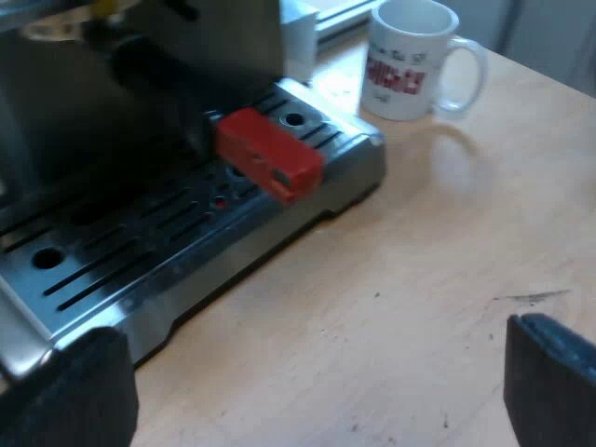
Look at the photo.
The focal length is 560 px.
Input: A robot must reject the incorrect claim about distance to the camera. Which does it reject: the white mug is nearer or the dark handle is nearer?
Output: The white mug is nearer
Input: If the box drawn around the dark handle is expanded until it covers the white mug too, which vertical edge of the box stays where it was, the left or right one?
Output: Left
Input: If two balls were rolled at equal speed straight from the camera, one to the white mug and one to the red block at (270, 154), which object would be hit later, the white mug or the red block at (270, 154)?
Output: The white mug
Input: Of left or right, which half of the picture lacks the white mug?
Output: Left
Input: Would a robot that believes the dark handle is further left than the red block at (270, 154) in this view be mistaken?
Output: No
